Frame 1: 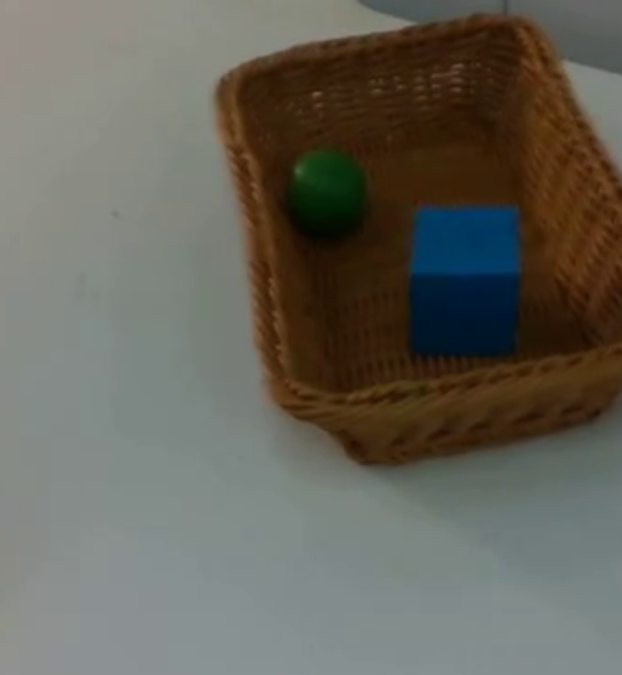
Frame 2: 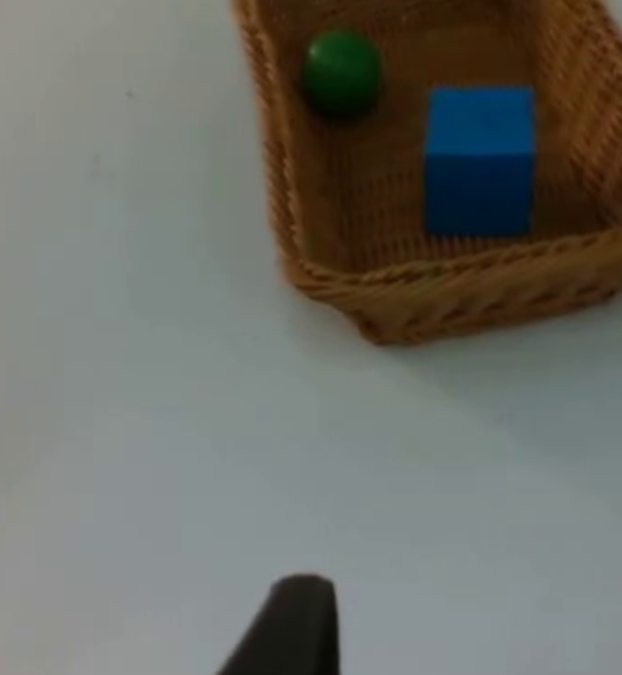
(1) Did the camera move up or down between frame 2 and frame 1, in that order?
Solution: up
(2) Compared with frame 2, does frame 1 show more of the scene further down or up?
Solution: up
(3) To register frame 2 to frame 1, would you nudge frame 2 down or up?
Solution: down
